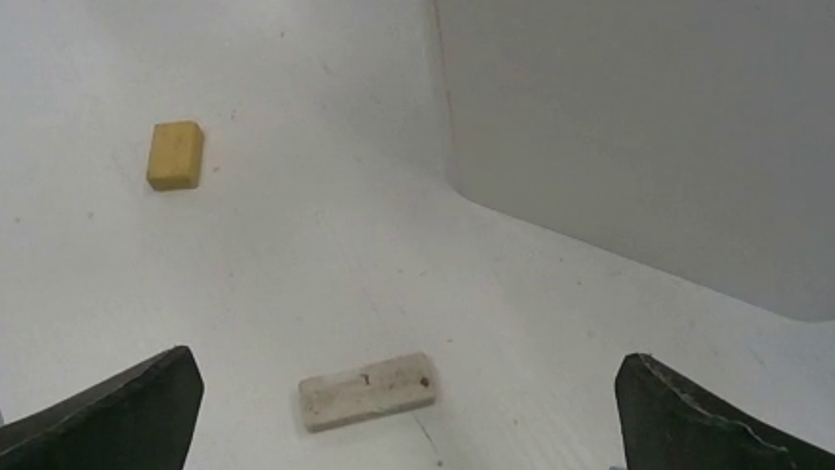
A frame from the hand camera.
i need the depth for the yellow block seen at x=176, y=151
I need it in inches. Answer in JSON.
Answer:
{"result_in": 14.3}
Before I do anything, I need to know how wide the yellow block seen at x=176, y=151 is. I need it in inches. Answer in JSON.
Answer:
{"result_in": 1.0}
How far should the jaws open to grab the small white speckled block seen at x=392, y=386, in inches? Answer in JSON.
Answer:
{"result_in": 0.9}
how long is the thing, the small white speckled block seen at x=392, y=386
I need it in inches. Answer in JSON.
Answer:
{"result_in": 2.2}
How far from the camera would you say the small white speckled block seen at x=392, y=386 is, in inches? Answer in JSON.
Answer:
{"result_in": 12.2}
